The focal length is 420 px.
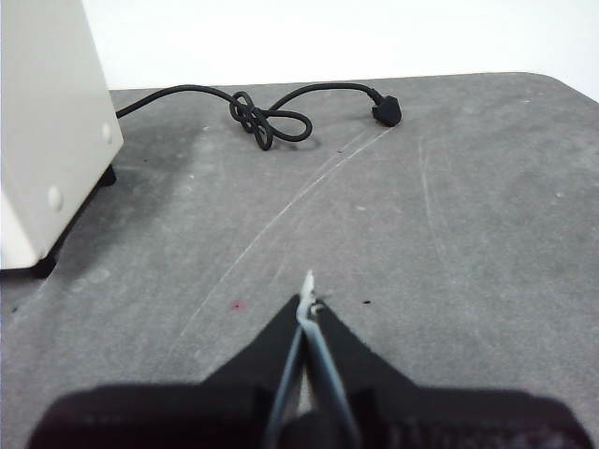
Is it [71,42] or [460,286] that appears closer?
[460,286]

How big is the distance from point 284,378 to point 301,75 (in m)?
0.68

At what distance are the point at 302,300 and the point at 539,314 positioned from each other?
0.710ft

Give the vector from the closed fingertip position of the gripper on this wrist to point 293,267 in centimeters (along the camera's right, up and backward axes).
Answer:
(-1.0, -0.8, -18.6)

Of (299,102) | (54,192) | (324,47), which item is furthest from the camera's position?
(324,47)

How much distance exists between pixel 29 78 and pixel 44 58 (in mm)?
28

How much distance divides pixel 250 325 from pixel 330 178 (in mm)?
204

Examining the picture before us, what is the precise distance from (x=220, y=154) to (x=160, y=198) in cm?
10.5

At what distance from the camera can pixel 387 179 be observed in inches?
16.78

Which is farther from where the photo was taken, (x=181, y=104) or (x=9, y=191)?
(x=181, y=104)

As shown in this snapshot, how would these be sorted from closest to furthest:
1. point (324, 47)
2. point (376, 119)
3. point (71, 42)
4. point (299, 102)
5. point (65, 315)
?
1. point (65, 315)
2. point (71, 42)
3. point (376, 119)
4. point (299, 102)
5. point (324, 47)

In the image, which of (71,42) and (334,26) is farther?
(334,26)

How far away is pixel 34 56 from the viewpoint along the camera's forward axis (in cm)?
28.7

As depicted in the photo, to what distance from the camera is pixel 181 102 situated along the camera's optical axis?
64.2 centimetres

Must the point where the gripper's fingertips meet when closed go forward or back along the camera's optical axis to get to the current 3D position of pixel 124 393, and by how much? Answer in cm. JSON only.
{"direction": "back", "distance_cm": 7.9}

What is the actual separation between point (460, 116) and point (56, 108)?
0.46 meters

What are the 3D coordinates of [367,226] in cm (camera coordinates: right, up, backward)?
(5.1, -0.3, -35.9)

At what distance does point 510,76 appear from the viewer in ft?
2.29

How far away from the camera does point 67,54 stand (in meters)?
0.33

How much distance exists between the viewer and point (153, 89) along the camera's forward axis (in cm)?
70.7

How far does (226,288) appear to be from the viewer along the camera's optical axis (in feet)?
0.99

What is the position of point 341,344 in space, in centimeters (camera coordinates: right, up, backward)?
(0.8, -2.7, -9.4)

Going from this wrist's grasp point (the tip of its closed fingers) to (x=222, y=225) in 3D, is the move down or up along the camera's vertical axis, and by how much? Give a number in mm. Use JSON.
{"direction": "up", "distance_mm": 23}

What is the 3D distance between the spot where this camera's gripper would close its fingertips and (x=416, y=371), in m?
0.14

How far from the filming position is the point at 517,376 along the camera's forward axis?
23.6 cm

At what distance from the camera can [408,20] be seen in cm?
65.5

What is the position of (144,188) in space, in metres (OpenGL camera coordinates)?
(-0.163, 0.035, -0.426)
